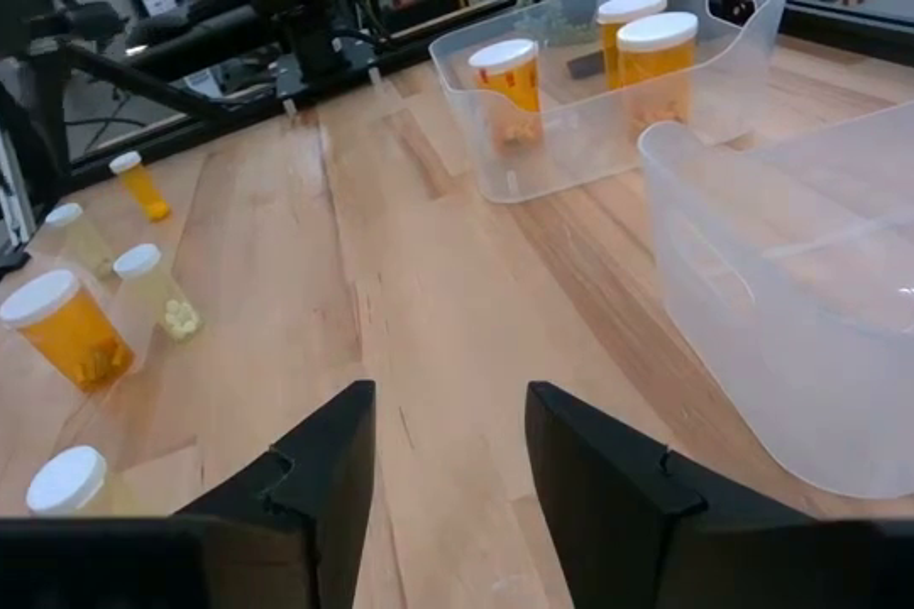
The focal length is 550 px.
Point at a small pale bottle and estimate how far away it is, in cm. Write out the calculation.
Location: (141, 269)
Opposite edges: (129, 251), (195, 332)
Apparent size = sqrt((195 - 129)**2 + (332 - 251)**2) = 104 px
Actual size ~ 6.5 cm
Distance from the camera = focal length * actual size / apparent size = 550 * 6.5 / 104 = 34.4 cm
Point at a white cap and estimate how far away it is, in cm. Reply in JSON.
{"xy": [68, 481], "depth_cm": 19.4}
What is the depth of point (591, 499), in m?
0.078
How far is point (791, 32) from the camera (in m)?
0.430
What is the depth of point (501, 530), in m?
0.199
